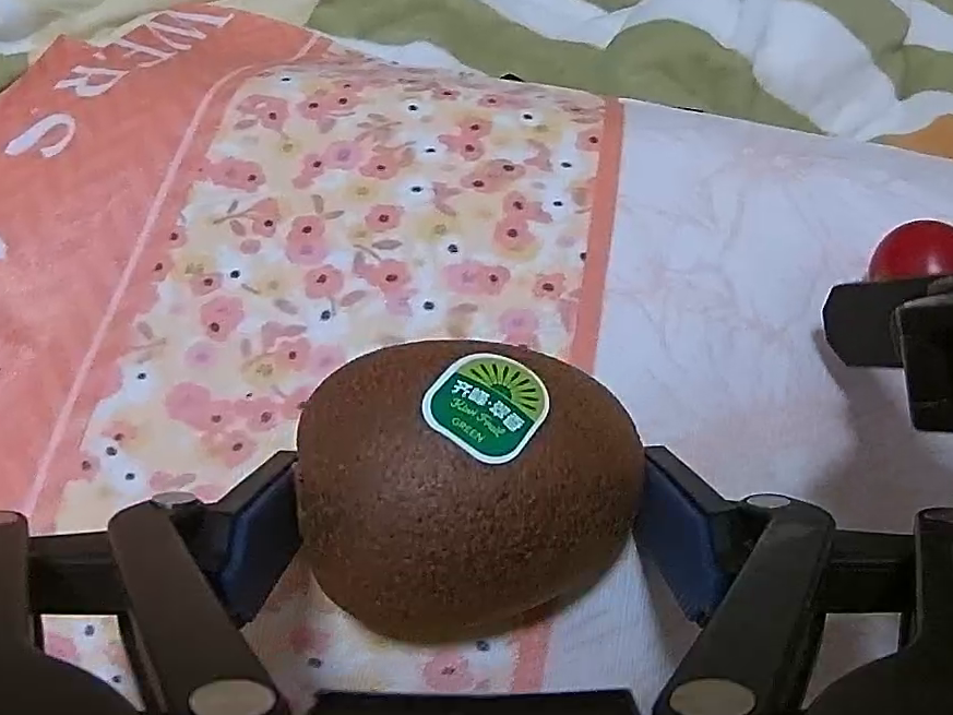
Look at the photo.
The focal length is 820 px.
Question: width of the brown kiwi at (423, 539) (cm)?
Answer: 5.7 cm

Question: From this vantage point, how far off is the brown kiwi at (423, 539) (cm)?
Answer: 12.0 cm

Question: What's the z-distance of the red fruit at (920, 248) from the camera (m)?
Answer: 0.170 m

